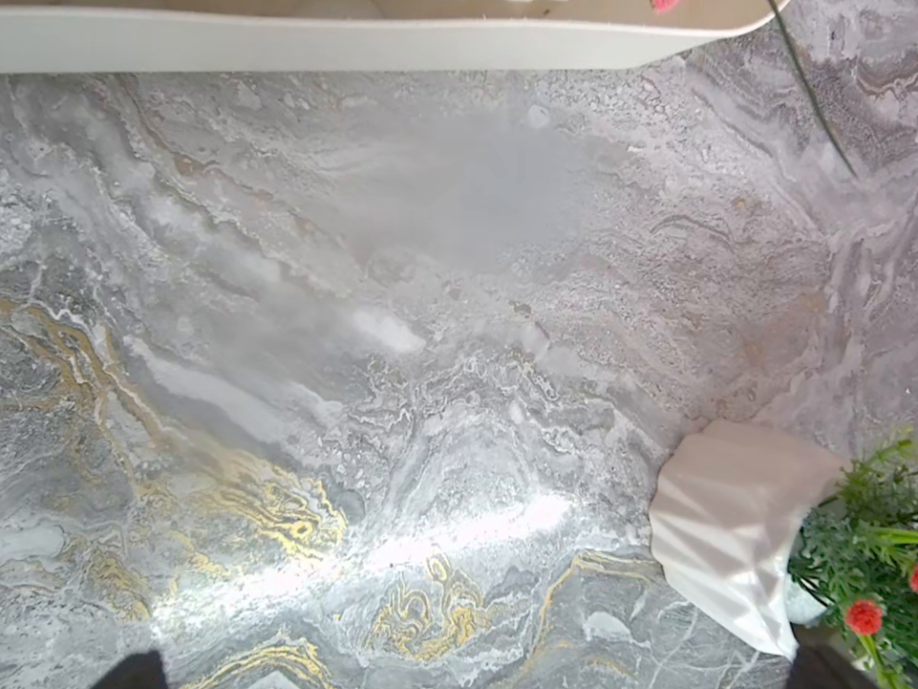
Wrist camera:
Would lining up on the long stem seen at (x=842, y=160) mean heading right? yes
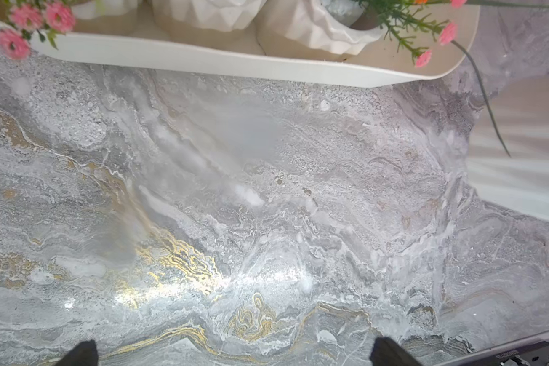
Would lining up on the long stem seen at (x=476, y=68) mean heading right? yes
